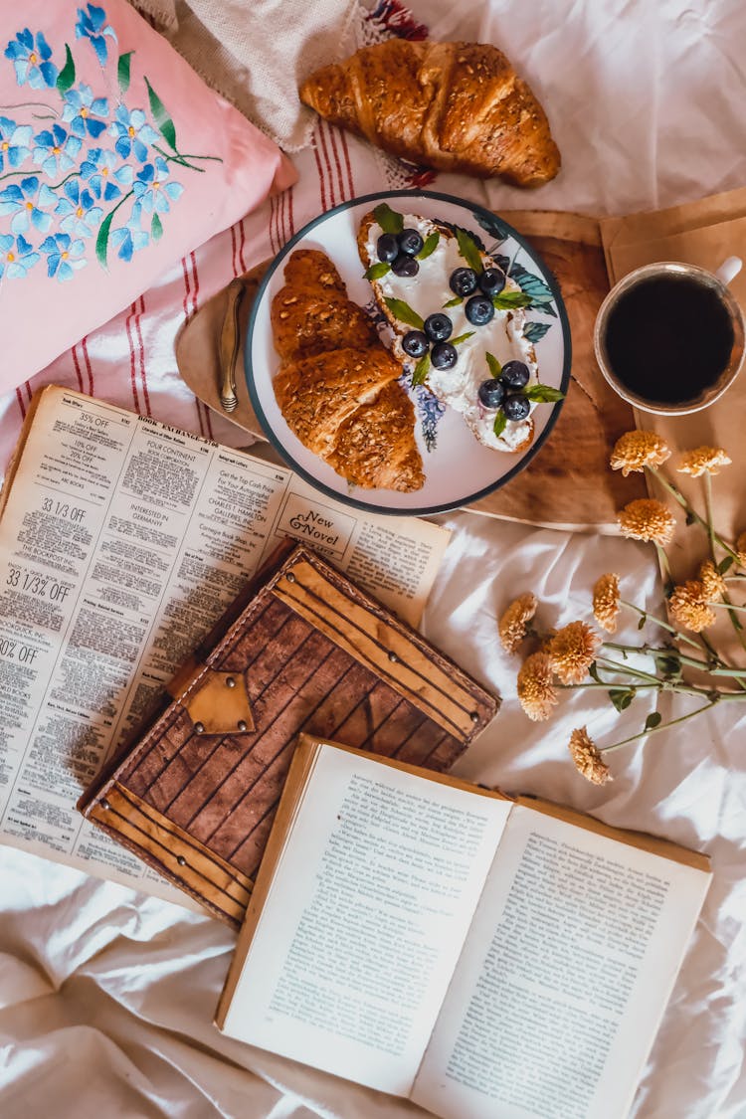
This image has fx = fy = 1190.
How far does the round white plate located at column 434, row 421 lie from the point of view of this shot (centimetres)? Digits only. 72.3
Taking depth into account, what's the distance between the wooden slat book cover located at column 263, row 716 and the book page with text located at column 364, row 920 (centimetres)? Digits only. 14.1
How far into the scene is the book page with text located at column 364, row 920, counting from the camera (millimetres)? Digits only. 741
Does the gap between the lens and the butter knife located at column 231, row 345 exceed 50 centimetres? Yep.
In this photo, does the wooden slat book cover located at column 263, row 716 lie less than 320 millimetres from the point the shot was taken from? Nope.
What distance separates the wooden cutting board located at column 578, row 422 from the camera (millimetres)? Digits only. 730
